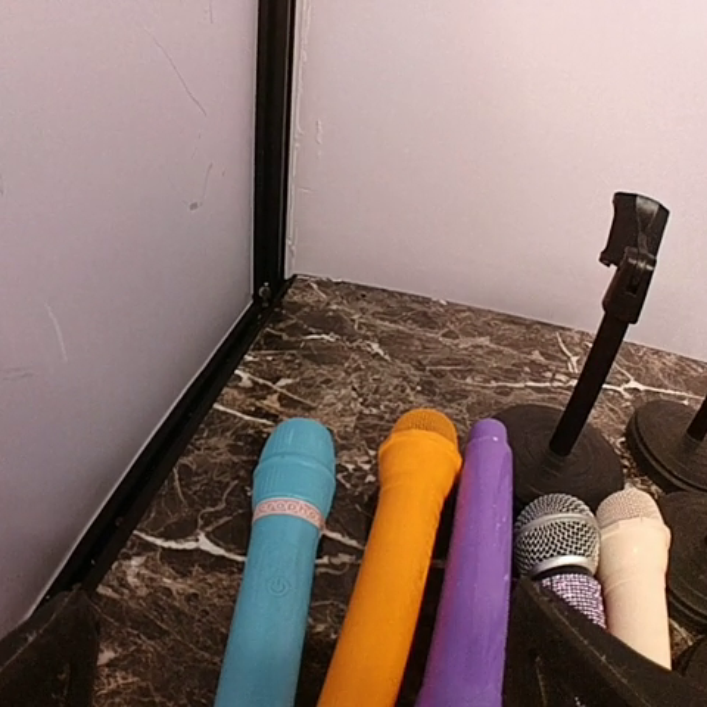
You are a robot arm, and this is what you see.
Which side of the fingers is the beige microphone located at (x=635, y=536) on, and how far over in millimeters? A rough figure will do. Answer: right 180
